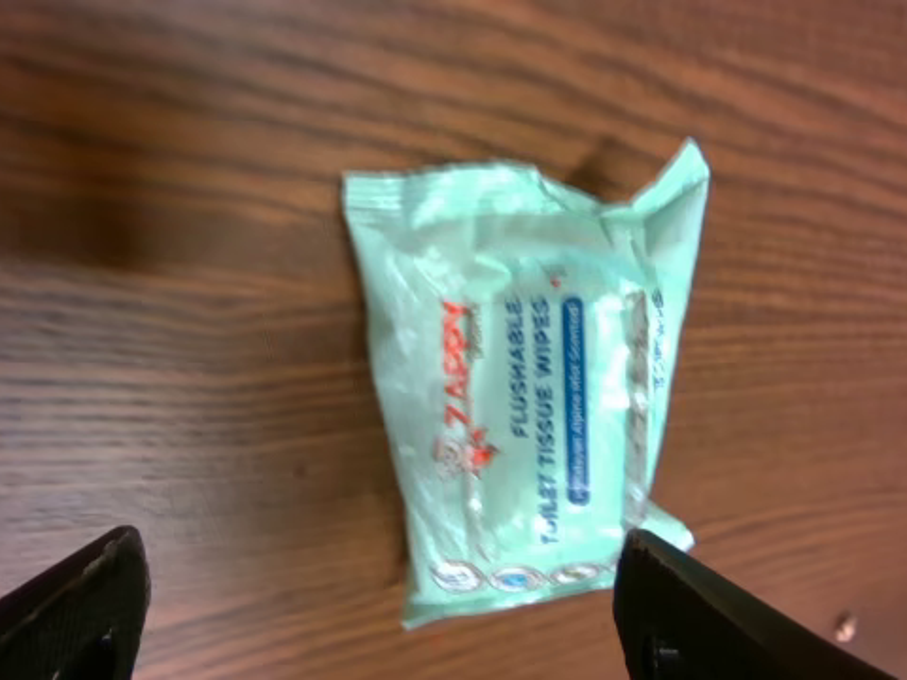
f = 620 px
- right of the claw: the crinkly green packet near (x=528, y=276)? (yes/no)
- yes
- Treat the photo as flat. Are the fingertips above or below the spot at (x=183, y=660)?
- above
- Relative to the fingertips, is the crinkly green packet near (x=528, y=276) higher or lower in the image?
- higher
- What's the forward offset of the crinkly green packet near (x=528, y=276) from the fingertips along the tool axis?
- ~55 millimeters
